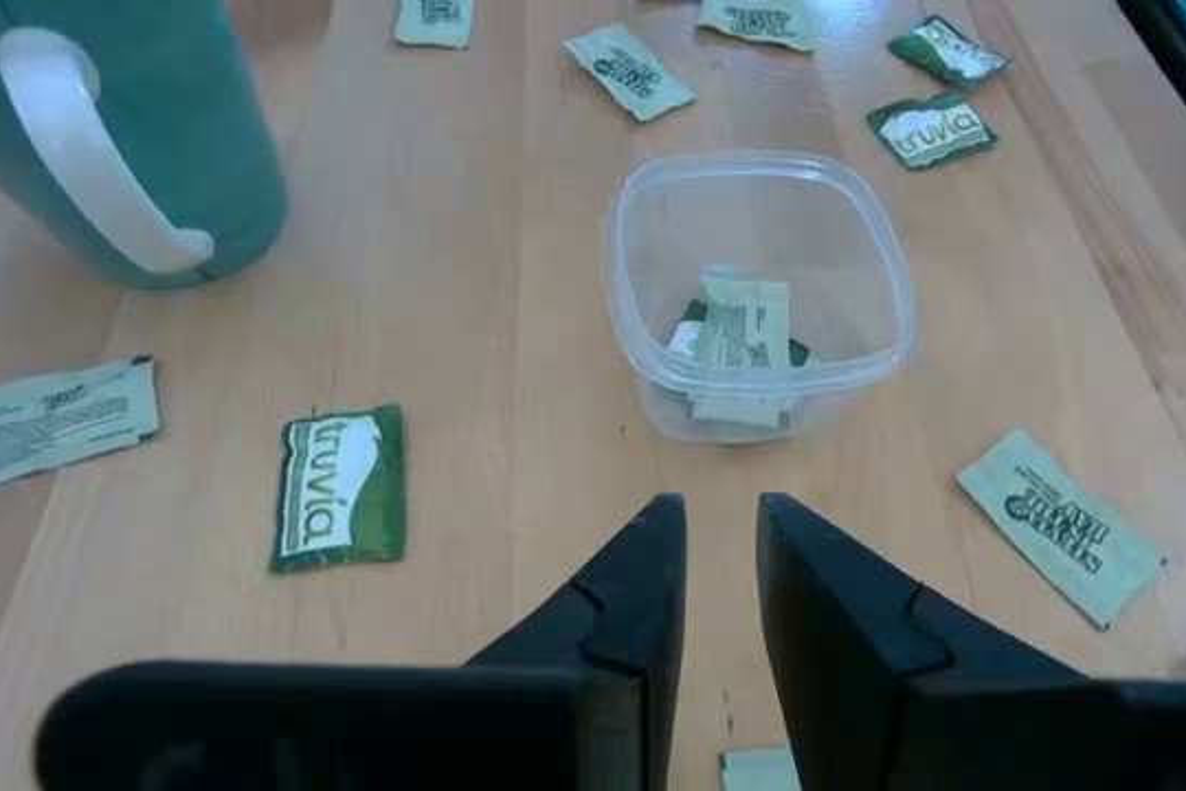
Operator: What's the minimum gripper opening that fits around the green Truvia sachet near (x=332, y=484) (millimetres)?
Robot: The green Truvia sachet near (x=332, y=484) is approximately 37 mm in width.
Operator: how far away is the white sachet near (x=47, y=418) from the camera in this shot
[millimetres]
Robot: From where the picture was taken, the white sachet near (x=47, y=418) is about 225 mm away.
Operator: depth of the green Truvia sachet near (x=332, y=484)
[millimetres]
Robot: The camera's distance to the green Truvia sachet near (x=332, y=484) comes out to 219 mm.
